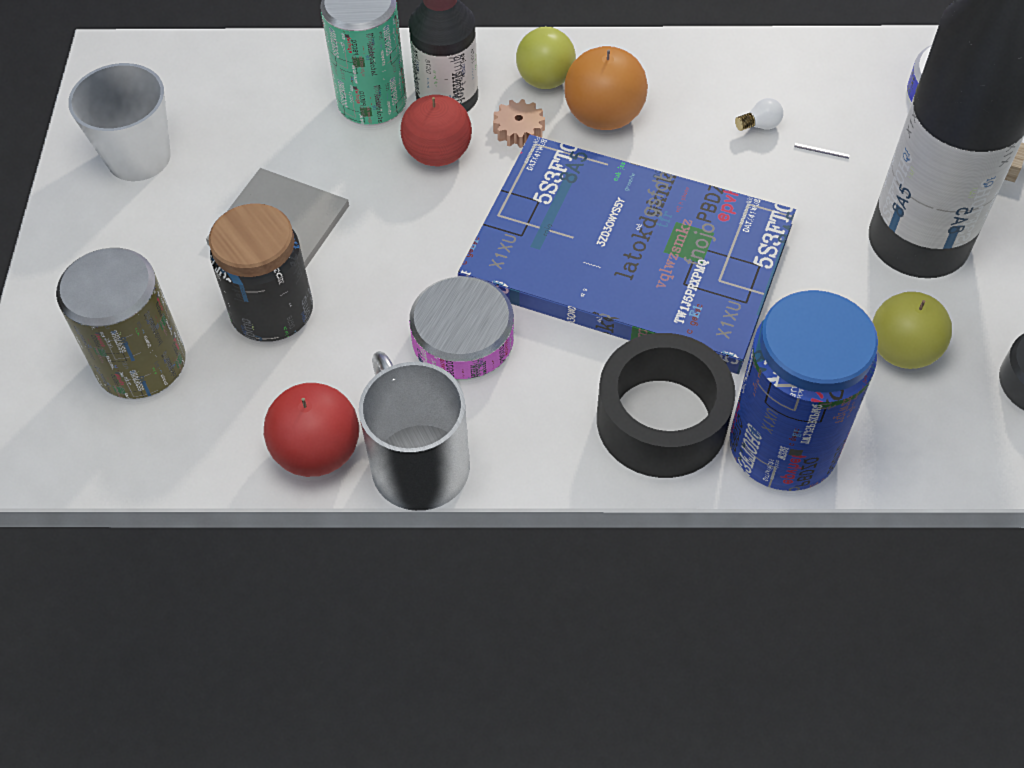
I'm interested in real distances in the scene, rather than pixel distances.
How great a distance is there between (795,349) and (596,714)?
0.885 meters

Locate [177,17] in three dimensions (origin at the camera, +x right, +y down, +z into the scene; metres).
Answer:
(-0.615, -0.674, 2.343)

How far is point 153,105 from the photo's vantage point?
115.3 centimetres

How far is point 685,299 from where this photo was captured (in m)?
1.053

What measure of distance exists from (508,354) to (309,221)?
0.737ft

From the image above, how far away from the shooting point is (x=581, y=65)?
1142mm

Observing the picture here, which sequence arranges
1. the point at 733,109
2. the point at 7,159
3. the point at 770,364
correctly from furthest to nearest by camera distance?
the point at 7,159
the point at 733,109
the point at 770,364

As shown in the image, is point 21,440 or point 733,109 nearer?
point 21,440

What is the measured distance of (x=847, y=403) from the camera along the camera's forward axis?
875mm

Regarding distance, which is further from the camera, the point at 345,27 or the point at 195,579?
the point at 195,579

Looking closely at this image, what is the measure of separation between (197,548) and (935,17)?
1.603 meters

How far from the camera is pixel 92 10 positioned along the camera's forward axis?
7.730ft

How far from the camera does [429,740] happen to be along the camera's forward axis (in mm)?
1609

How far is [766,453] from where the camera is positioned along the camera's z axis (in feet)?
3.081

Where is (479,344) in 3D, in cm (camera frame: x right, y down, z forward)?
(-2.6, -3.1, 101.3)

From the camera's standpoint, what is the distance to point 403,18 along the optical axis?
233.5 cm

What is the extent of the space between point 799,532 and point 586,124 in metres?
0.812
